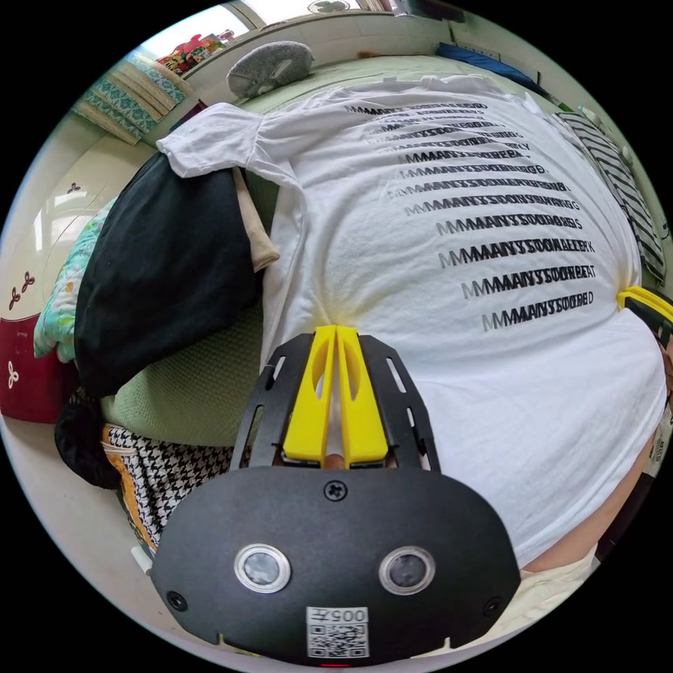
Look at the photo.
what is distance of the point at (165, 345) to the camera
I need it in m.
0.156 m

Depth of the point at (477, 198) from the viewer, in m?
0.145 m

Work out how far the point at (261, 280) is from the camera's viewpoint. I need it in m.
0.205 m

what depth is the point at (201, 318) at
I need it in m.
0.157 m

how about the point at (363, 479), is it farther than 0.02 m from the camera
(Y/N)
Y

In this picture, how far from the camera is the point at (478, 256), in m?
0.146 m

Looking at this photo, what's the depth of the point at (252, 228), in m?
0.176 m

